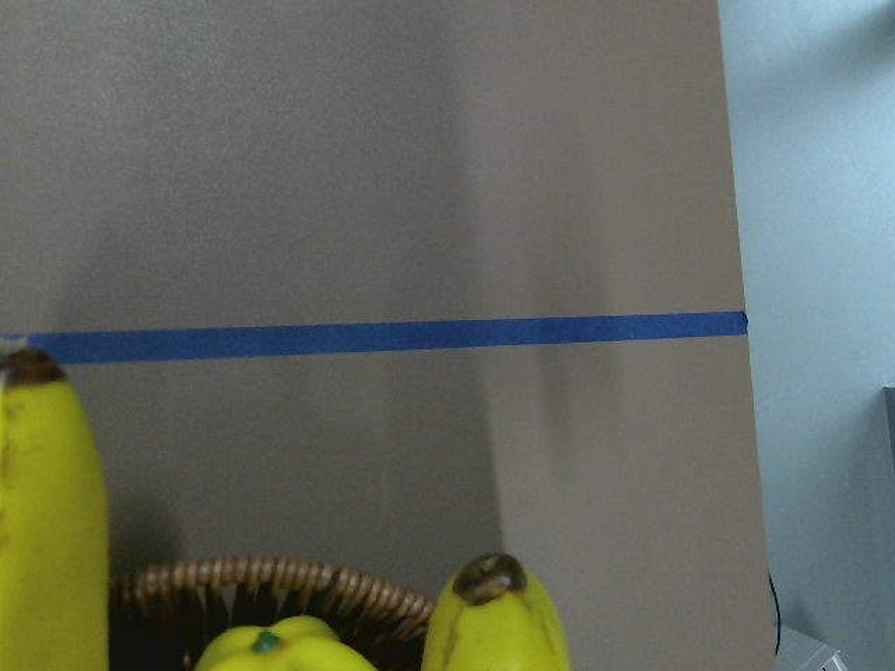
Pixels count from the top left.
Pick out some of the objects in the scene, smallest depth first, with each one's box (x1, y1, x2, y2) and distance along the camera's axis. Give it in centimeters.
1. yellow banana: [0, 348, 109, 671]; 12.6 cm
2. yellow banana: [421, 554, 571, 671]; 13.2 cm
3. brown wicker basket: [110, 556, 432, 671]; 17.3 cm
4. blue tape strip: [25, 312, 747, 365]; 20.8 cm

